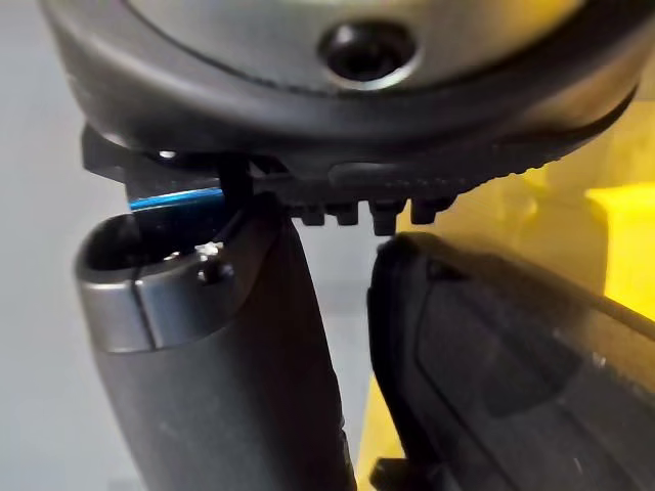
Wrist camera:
(1) Which one is closer to the lens, the housing at pixel 513,378 or the point at 270,171, in this image?
a) the housing at pixel 513,378
b) the point at 270,171
Solution: b
(2) Check whether the point at 217,205 lies at a greater depth than the point at 463,348.
a) Yes
b) No
Solution: b
(3) How far away from the viewer does the point at 367,168 sit?
a) 4.5 cm
b) 6.6 cm
Solution: b
